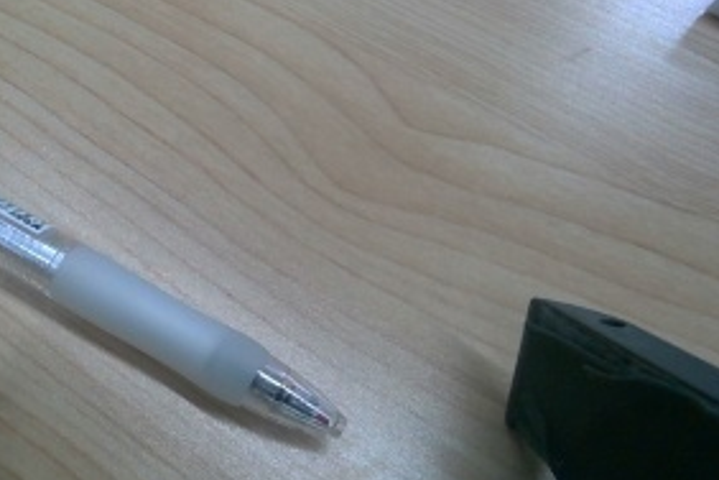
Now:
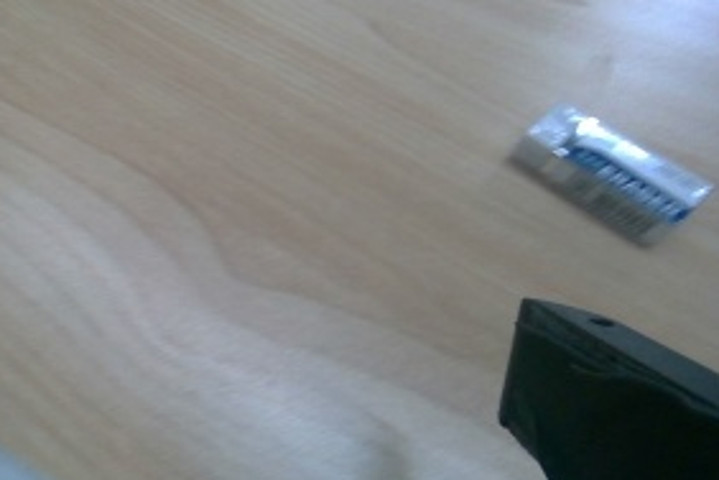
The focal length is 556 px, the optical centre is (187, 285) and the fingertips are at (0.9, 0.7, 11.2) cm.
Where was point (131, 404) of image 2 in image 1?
[304, 254]
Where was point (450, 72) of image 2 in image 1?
out of view
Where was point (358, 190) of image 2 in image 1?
[533, 41]
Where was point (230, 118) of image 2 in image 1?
out of view
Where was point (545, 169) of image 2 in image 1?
out of view
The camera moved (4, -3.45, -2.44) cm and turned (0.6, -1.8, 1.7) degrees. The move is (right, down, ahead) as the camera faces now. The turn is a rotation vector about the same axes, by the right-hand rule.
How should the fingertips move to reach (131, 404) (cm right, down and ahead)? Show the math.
Match in image 1: (304, 254)
Lens distortion: small
Corrected for the turn = (304, 254) rotated by (-0.6, 1.8, -1.7) degrees = (321, 256)
Parallax in x = 321 - 131 = 190 px
Pixels from centre = 321 - 187 = 134 px
Depth = (focal length * move right - pixels from centre * move ahead) / parallax = (556 * 4 - 134 * (-2.44)) / 190 = (2224 - (-326.96)) / 190 = 2550.96 / 190 = 13.4 cm
Right of the camera = (x - centre x) * depth / focal length = (131 - 187) * 13.4 / 556 = -1.3 cm
Down from the camera = (y - centre y) * depth / focal length = (404 - 285) * 13.4 / 556 = 2.9 cm
Offset = (right, down, depth) - fingertips = (-1.3, 2.9, 13.4) - (0.9, 0.7, 11.2) = (-2.2, 2.2, 2.2) cm
If I closed now, would that point be between the fingertips? no
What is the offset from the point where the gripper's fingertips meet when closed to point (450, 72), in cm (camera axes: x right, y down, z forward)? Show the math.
Match in image 1: out of view, so can't triangulate
Depth by eye ≈ 17.9 cm
Right of the camera = (x - centre x) * depth / focal length = (450 - 187) * 17.9 / 556 = 8.5 cm
Down from the camera = (y - centre y) * depth / focal length = (72 - 285) * 17.9 / 556 = -6.9 cm
Offset = (right, down, depth) - fingertips = (8.5, -6.9, 17.9) - (0.9, 0.7, 11.2) = (7.6, -7.6, 6.7) cm
If I closed now, would that point be between the fingertips? no
